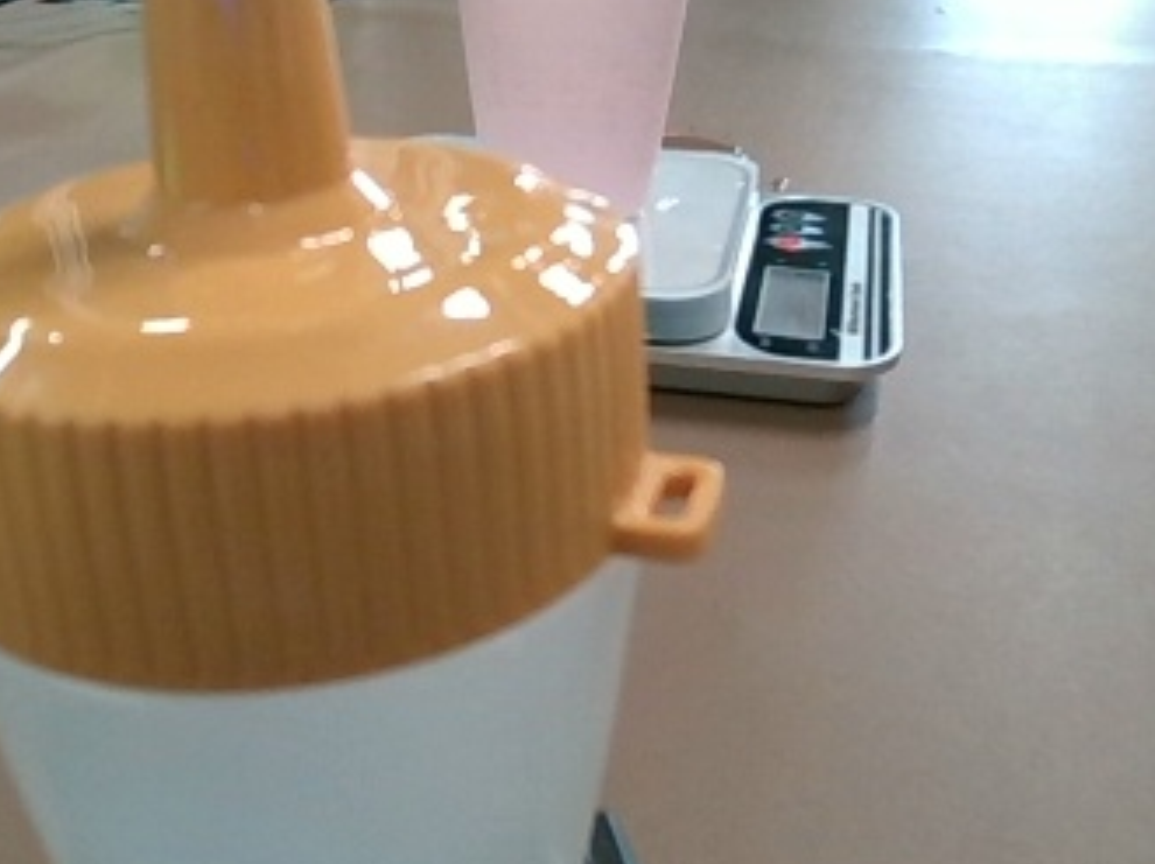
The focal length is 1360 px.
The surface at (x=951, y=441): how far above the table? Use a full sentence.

Relative to the table, the height of the surface at (x=951, y=441) is 0.0 in.

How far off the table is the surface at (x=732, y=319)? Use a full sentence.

Measured up from the table, the surface at (x=732, y=319) is at 0.9 in.

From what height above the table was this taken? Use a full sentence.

The lens's height over the table is 8.1 in.

